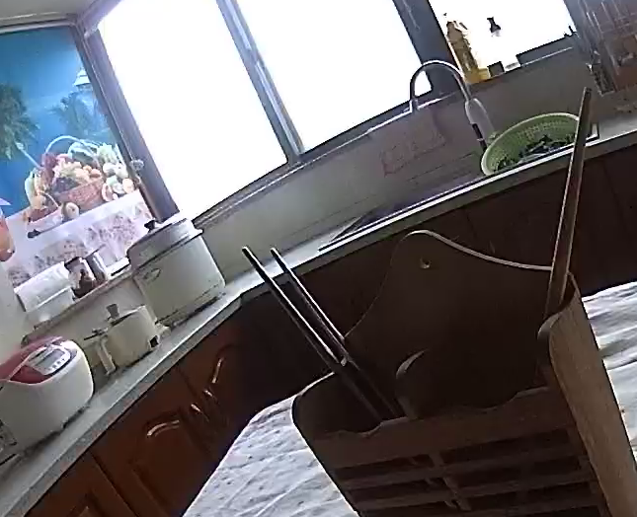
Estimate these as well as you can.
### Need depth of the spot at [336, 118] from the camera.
Roughly 2327 mm from the viewpoint.

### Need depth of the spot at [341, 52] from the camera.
Roughly 2240 mm from the viewpoint.

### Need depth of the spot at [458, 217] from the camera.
Roughly 1452 mm from the viewpoint.

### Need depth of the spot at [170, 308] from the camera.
Roughly 1909 mm from the viewpoint.

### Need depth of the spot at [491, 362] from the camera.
Roughly 299 mm from the viewpoint.

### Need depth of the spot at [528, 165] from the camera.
Roughly 1367 mm from the viewpoint.

